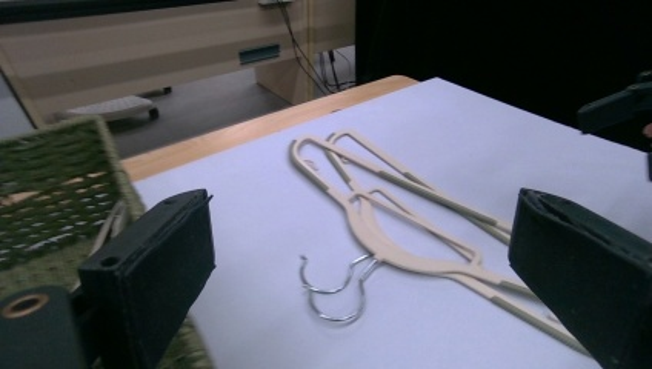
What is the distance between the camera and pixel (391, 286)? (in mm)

302 mm

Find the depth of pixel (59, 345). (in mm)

48 mm

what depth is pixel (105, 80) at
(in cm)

122.0 cm

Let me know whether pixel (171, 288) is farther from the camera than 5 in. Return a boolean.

false

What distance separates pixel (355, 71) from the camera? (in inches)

62.2 in

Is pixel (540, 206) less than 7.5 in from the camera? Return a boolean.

true

